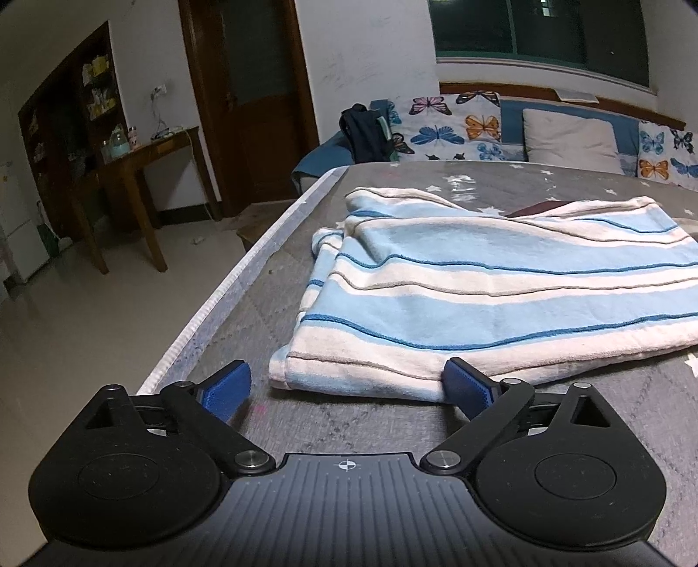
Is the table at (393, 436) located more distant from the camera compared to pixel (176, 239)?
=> nope
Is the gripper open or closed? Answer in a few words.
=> It's open.
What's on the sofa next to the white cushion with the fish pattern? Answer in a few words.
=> The patterned cushions show butterflies, not fish.
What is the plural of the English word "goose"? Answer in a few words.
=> Geese.
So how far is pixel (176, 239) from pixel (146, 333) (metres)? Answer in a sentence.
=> I get 1.14 m.
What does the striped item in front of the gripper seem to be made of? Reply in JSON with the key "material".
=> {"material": "fabric"}
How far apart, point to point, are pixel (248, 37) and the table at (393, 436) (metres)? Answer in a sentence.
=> The distance is about 2.67 m.
